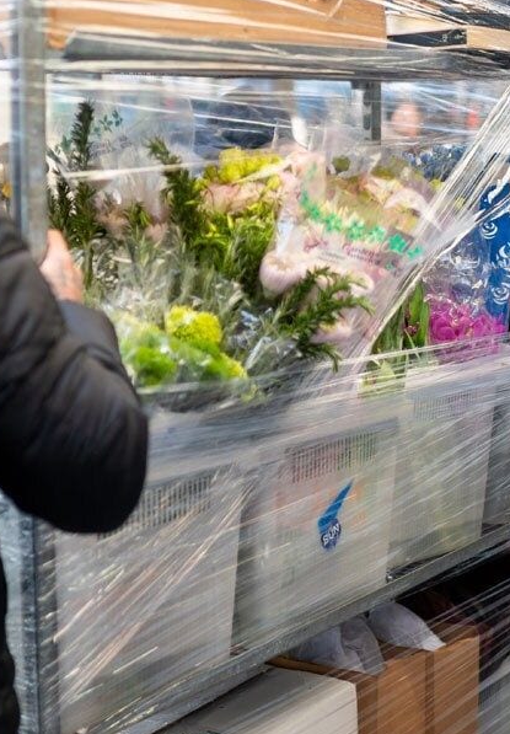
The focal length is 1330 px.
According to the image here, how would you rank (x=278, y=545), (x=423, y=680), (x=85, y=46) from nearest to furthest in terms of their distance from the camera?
(x=85, y=46), (x=278, y=545), (x=423, y=680)

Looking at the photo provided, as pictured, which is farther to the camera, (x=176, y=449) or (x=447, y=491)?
(x=447, y=491)

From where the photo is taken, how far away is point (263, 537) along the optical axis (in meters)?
2.02

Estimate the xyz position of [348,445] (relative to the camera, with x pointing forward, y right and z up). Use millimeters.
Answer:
(2148, 151, -127)

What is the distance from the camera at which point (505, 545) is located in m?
2.75

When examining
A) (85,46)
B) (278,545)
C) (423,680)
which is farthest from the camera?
(423,680)

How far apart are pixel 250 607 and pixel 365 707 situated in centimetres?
41

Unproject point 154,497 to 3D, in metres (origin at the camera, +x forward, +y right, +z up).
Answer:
(1.83, -0.14, -0.18)

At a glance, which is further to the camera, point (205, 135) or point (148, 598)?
point (205, 135)

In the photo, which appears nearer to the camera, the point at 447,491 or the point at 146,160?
the point at 146,160

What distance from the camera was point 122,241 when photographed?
1956 mm

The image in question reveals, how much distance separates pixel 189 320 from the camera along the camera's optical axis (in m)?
1.83

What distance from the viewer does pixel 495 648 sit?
2675 millimetres

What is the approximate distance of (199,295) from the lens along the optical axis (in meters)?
1.96

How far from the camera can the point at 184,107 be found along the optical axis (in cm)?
223

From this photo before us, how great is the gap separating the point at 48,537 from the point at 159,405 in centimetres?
24

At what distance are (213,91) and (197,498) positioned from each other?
0.76 m

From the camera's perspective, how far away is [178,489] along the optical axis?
187cm

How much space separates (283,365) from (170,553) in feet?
1.09

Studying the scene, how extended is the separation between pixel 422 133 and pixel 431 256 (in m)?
0.57

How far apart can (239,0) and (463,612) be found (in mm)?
1328

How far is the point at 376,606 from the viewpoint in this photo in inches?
100

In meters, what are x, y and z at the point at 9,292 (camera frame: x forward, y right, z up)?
(1.18, -0.22, 0.07)
